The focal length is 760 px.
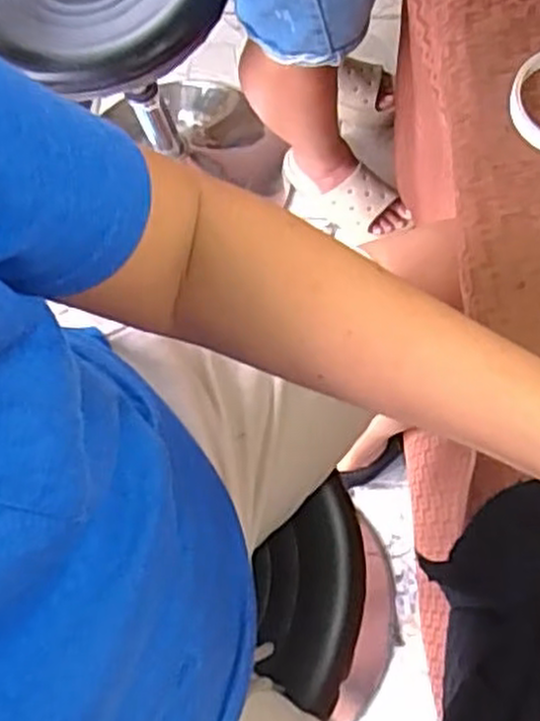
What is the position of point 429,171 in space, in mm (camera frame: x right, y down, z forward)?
(178, -211, 824)

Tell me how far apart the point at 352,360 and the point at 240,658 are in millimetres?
240

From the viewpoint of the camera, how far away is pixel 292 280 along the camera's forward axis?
1.092 feet

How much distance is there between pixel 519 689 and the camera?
396 mm

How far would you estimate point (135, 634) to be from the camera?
1.165 ft

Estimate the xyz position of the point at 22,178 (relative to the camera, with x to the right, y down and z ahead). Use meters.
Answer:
(-0.086, -0.065, 0.279)

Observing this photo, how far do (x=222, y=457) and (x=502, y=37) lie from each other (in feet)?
1.161

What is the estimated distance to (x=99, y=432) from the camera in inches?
16.14

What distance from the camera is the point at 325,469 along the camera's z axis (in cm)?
61.4

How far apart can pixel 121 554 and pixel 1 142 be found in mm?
195

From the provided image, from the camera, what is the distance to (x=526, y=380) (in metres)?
0.299

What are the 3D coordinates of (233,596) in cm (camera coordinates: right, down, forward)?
(-2.0, 14.1, 47.7)

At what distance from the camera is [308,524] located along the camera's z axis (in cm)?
62.2

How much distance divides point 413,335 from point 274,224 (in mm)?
82

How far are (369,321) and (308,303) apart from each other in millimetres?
28

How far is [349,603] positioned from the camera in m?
0.625

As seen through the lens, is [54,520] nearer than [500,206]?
Yes

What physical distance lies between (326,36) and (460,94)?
1.113ft

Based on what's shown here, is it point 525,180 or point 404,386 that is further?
point 525,180

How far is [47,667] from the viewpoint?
12.69 inches
